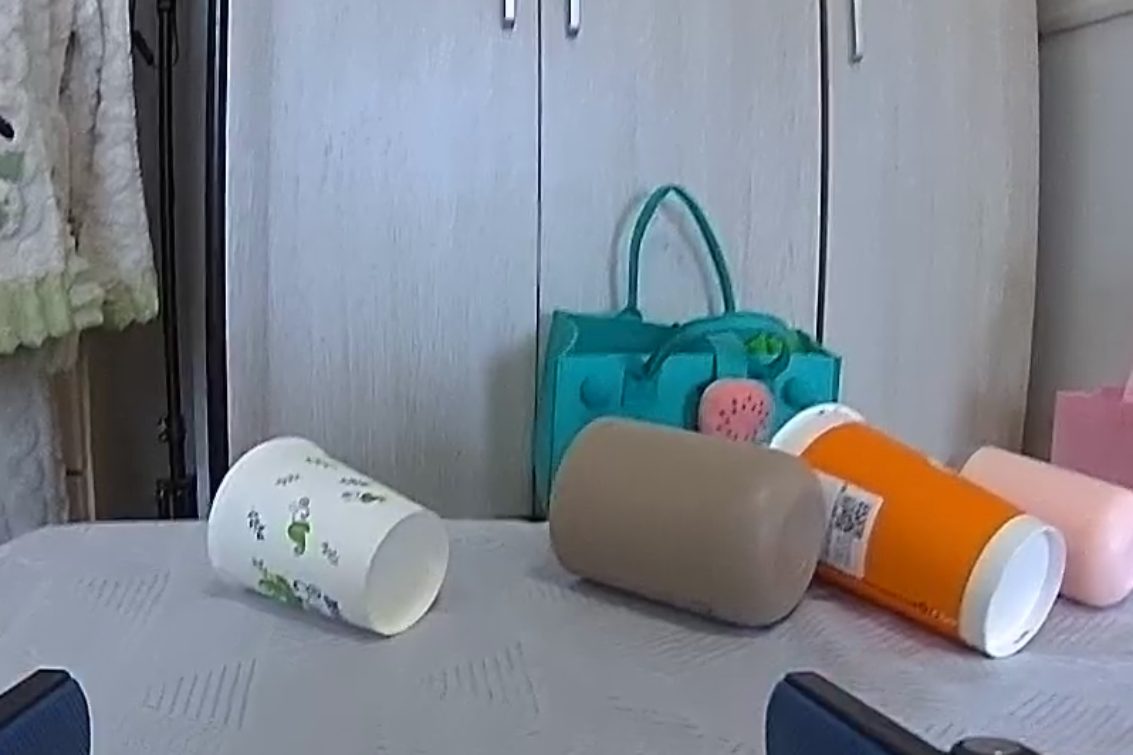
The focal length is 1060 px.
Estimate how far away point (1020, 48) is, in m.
1.15
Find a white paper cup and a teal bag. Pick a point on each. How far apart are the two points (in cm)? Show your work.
White paper cup: pixel (313, 534), depth ≈ 40.6 cm
Teal bag: pixel (604, 361), depth ≈ 95.8 cm
Difference in the image plane ≈ 23.6 cm
Depth difference = 95.8 - 40.6 = 55.2 cm
Total distance = √(difference in the image plane² + depth difference²) = √(23.6² + 55.2²) = 60.0 cm
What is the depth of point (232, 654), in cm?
38.9
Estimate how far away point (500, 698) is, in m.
0.36
